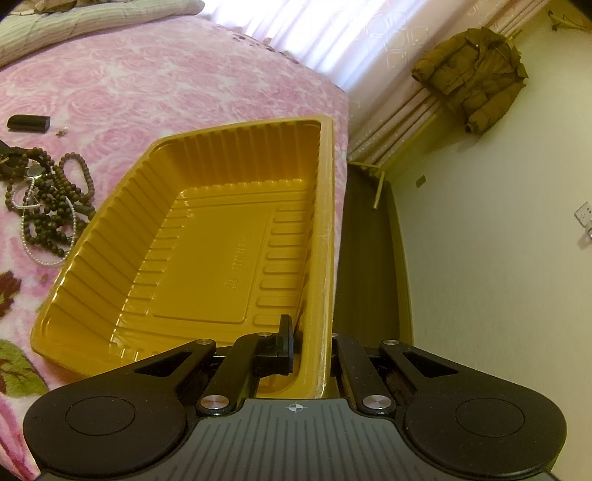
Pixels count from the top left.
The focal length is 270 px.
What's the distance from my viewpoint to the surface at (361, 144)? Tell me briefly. The depth of the surface at (361, 144) is 181.8 cm.
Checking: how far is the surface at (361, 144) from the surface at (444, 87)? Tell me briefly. A string stretched from the surface at (361, 144) to the surface at (444, 87) would measure 74.2 cm.
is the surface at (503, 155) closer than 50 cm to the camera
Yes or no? no
